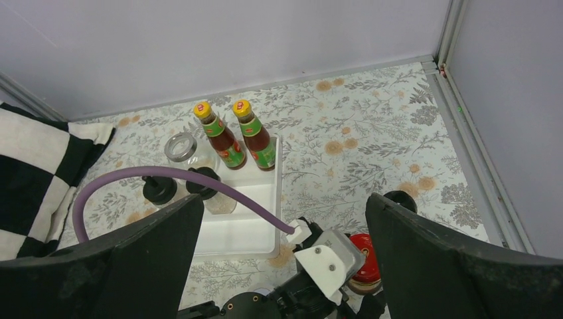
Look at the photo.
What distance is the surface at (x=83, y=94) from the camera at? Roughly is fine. 86 cm.
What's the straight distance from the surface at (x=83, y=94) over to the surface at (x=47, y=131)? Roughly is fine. 19 cm.
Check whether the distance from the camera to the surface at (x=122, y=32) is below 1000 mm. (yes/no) Yes.
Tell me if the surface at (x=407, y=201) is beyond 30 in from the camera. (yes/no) No.
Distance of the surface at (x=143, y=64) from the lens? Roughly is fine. 77 cm.
